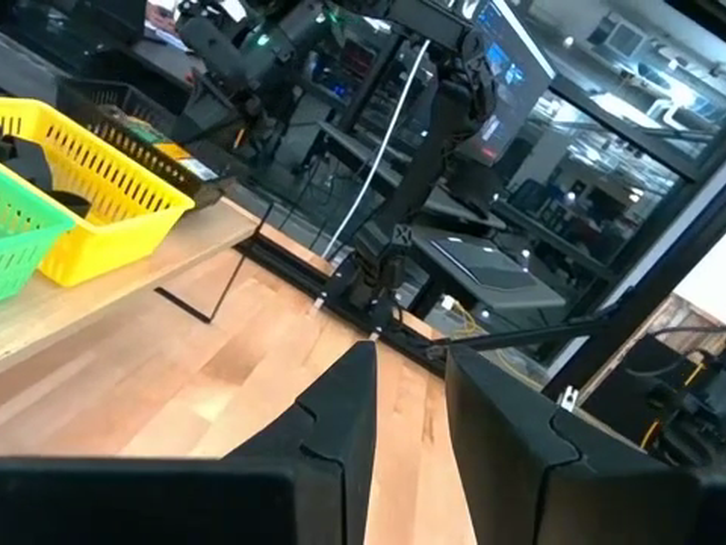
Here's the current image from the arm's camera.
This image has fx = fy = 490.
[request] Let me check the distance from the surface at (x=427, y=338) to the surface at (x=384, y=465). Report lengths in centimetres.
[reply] approx 34.9 cm
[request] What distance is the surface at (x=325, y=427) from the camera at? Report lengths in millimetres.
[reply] It's roughly 67 mm from the lens.
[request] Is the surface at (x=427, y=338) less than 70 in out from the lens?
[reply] Yes
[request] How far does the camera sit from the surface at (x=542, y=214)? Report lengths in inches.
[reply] About 136.0 in.
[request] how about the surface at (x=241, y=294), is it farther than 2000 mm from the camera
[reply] No
